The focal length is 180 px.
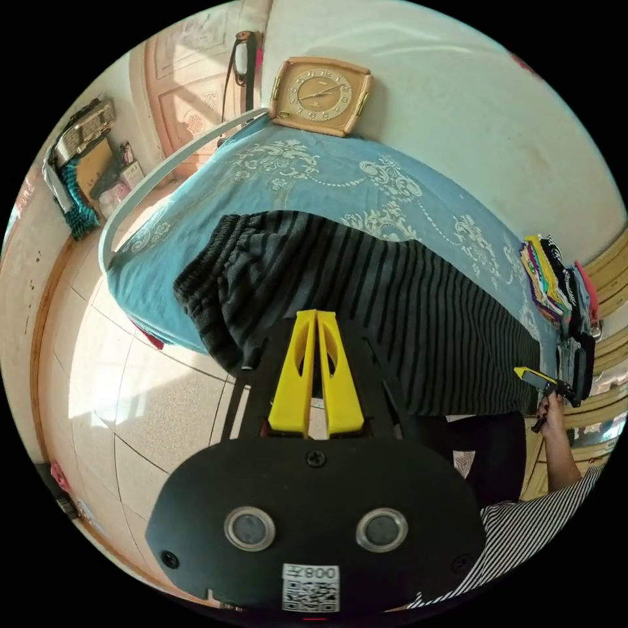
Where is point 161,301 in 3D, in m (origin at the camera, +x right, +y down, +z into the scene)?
(-0.399, -0.048, 0.376)

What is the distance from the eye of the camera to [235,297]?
12.26 inches

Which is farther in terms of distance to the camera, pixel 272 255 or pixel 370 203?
pixel 370 203

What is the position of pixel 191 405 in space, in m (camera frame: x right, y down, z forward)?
(-0.858, 0.585, 1.022)

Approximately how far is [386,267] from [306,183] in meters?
0.475

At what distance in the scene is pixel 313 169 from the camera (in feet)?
2.081

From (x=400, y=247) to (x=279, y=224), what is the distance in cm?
33.7

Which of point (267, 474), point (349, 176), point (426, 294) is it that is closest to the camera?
point (267, 474)

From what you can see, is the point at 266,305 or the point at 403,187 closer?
the point at 266,305

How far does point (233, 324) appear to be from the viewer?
12.08 inches

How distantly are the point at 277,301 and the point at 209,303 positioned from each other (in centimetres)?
13.1

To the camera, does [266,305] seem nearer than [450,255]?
Yes

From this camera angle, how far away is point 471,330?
0.442 meters

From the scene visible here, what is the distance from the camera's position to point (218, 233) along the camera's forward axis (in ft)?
1.192

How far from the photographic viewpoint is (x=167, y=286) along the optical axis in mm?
388

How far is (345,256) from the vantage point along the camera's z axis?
0.423 m

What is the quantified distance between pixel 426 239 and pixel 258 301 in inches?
25.98

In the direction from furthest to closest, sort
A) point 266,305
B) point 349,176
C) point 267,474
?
point 349,176, point 266,305, point 267,474

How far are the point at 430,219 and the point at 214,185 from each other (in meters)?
0.908

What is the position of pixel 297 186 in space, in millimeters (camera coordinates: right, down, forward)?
(-71, -506, 585)

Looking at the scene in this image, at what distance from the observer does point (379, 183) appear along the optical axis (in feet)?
2.156

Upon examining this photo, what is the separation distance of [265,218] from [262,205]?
0.208m

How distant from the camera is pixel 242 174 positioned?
56.8 cm
